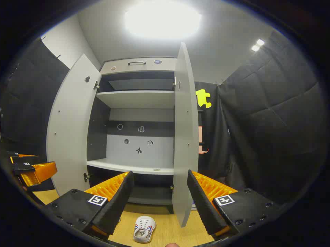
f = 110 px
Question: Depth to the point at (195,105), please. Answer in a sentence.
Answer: The z-distance from the camera to the point at (195,105) is 0.245 m.

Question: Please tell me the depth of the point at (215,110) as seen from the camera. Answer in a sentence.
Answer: In this image, the depth of the point at (215,110) is roughly 1.238 m.

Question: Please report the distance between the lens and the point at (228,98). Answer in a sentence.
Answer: The estimated depth of the point at (228,98) from the camera is 1.098 m.

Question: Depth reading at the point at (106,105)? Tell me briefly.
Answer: The depth at the point at (106,105) is 0.690 m.

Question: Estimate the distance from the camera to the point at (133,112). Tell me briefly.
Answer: The depth of the point at (133,112) is 0.785 m.

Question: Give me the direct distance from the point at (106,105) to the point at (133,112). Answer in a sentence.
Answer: The estimated distance from the point at (133,112) to the point at (106,105) is 0.219 m.

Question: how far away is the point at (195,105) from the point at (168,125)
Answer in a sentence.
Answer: The distance of the point at (168,125) from the point at (195,105) is about 0.542 m.

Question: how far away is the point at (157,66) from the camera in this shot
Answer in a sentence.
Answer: The range from the camera to the point at (157,66) is 0.604 m.

